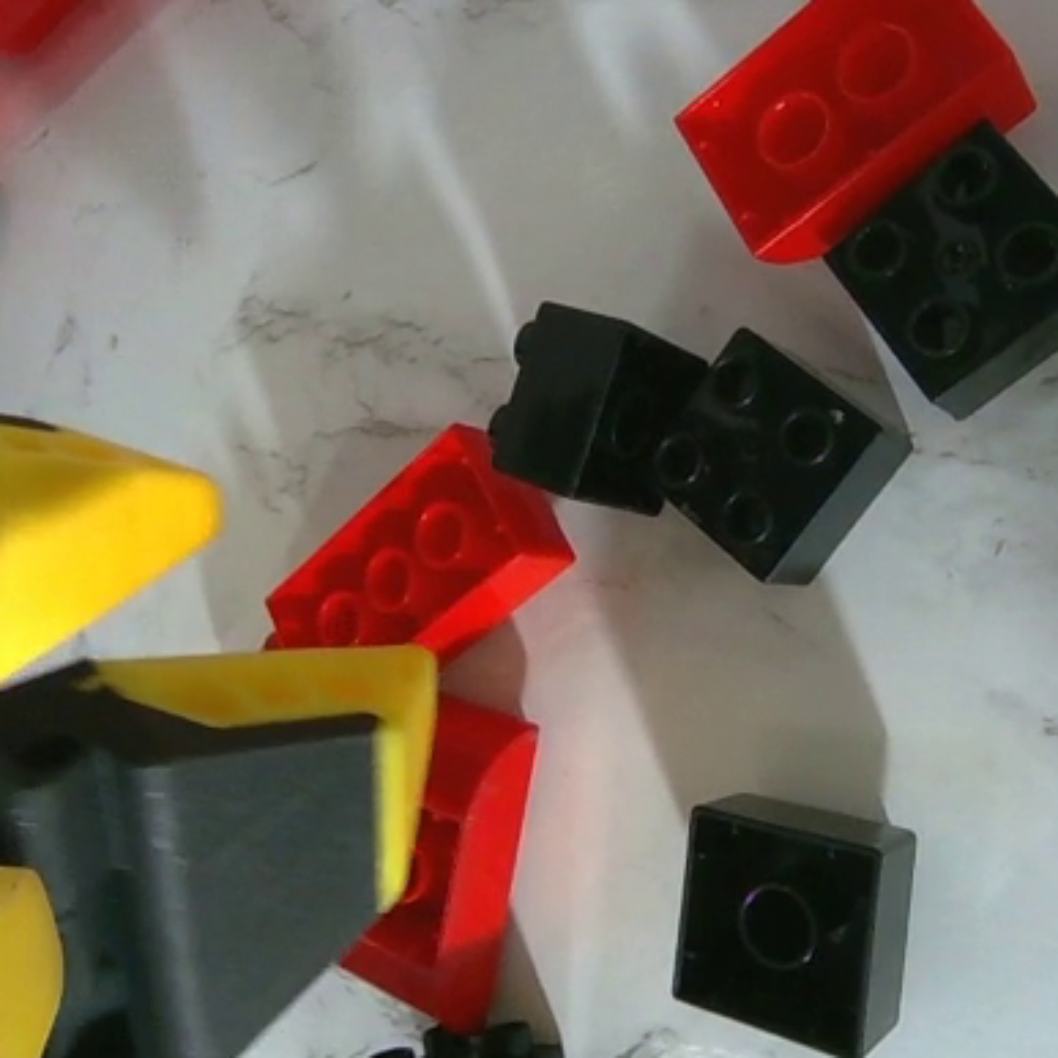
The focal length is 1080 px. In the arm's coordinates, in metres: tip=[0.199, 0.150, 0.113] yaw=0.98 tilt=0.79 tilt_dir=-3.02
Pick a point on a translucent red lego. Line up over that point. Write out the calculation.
Translucent red lego: at (887, 64)
Going straight down, the gripper lands at: (917, 813)
Gap right in the picture: about 0.005 m, ignoring height (the point only appears left of the landing spot because of the viewpoint)
Gap up in the picture: about 0.118 m
Picture right, in the arm's axes = (cos(yaw), sin(yaw)) = (cos(0.98), sin(0.98)) = (0.557, 0.830)
Picture up, in the arm's axes = (-sin(yaw), cos(yaw)) = (-0.830, 0.557)
Move = gap right * picture right + gap up * picture up = 0.005 * (0.557, 0.830) + 0.118 * (-0.830, 0.557) = (-0.095, 0.070) m
Target = tip + move = (0.199, 0.150) + (-0.095, 0.070) = (0.104, 0.220) m
Length of the move = sqrt((-0.095)^2 + 0.070^2) = 0.118 m
Lined up before moving (within 0.02 m)? 0.118 >= 0.02, so no
